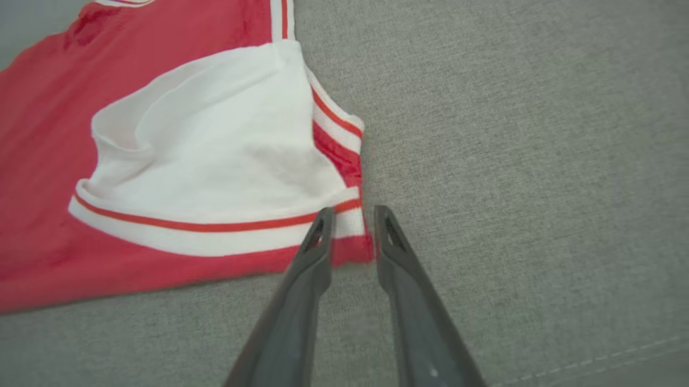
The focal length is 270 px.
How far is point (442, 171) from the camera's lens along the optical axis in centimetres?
12.3

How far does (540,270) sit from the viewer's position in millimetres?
106

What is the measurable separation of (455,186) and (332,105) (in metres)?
0.074

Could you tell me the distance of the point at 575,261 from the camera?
0.344ft

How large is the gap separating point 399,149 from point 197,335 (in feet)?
0.431

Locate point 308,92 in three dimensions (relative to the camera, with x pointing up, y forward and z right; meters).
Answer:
(0.050, 0.132, -0.018)

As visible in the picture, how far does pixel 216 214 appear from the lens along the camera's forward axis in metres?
0.127

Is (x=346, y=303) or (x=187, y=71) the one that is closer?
(x=346, y=303)

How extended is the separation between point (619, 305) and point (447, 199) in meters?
0.077

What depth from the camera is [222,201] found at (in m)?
0.127

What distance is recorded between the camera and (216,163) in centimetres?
12.6

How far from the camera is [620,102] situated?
119mm

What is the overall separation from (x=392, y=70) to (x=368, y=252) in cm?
9.9

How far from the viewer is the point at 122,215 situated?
0.132 meters

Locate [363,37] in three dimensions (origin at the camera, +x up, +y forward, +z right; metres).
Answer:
(0.093, 0.158, 0.012)

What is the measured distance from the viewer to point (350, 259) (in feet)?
0.387

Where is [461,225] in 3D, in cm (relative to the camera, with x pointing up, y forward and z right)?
(-1.5, 11.6, 5.2)

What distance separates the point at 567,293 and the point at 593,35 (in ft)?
0.438

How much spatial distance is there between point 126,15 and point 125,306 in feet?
0.723

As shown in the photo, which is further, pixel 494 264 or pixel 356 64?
pixel 356 64

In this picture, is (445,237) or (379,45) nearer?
(445,237)
